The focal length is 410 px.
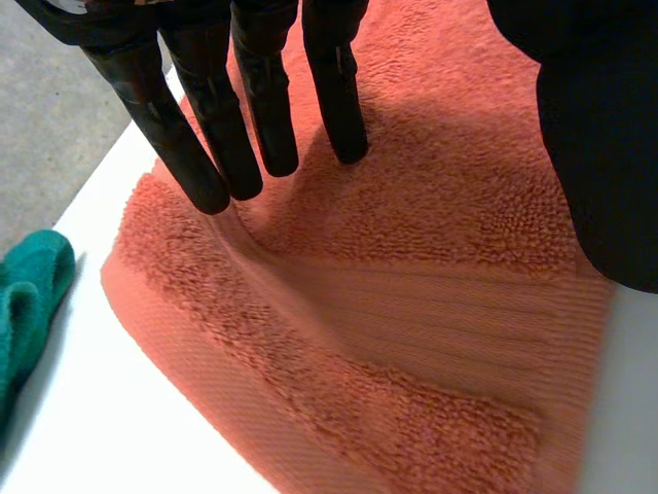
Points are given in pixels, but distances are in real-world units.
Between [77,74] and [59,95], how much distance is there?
37 millimetres

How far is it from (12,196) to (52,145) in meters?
0.084

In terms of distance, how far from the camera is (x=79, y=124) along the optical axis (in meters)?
0.556

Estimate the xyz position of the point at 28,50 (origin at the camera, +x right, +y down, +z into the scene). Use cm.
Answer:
(-38.0, -25.1, 50.5)

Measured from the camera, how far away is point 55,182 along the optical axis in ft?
1.814

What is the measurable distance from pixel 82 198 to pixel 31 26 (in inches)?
8.56

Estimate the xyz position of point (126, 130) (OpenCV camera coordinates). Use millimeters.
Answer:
(-297, -176, 587)

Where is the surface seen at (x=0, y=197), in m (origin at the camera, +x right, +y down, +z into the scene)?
(-0.429, -0.069, 0.520)

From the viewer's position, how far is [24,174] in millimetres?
530

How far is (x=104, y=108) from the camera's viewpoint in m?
0.570

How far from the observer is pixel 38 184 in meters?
0.542

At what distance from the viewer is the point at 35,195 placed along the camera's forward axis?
1.778ft

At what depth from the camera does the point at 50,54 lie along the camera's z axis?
1.701 ft

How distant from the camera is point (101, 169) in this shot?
559 mm

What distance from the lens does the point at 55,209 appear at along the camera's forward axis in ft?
1.834
